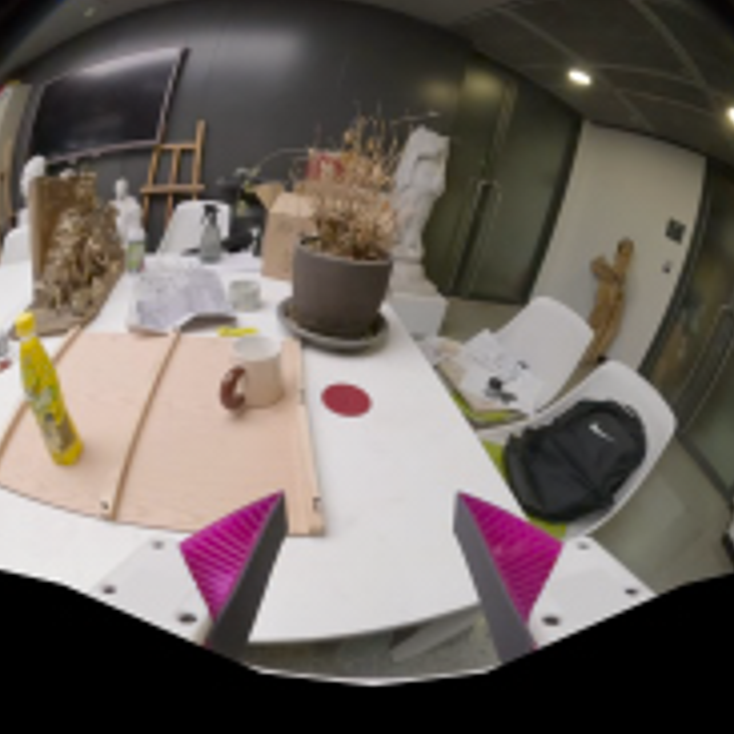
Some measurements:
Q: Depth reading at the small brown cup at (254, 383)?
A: 0.537 m.
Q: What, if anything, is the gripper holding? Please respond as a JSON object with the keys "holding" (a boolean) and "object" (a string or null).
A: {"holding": false, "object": null}
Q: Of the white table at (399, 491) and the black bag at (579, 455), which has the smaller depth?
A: The white table.
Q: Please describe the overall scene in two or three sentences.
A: The photograph shows an indoor room with a white table holding various items, including a wooden board, a bottle, a mug and a potted dry plant. White chairs stand beside the table, one of them with a black backpack on it. Sculptures, an easel and a large wall-mounted screen are visible in the background.
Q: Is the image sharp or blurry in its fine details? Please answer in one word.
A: Blurry
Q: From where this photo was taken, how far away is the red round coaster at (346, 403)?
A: 0.632 m.
